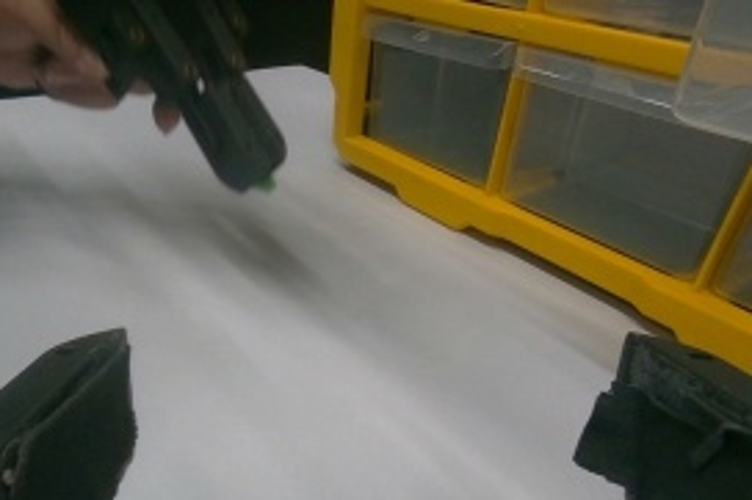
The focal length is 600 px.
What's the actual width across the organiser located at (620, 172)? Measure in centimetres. 10.6
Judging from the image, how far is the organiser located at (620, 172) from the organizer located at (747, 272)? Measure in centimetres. 7.0
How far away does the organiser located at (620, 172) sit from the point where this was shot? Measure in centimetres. 28.3
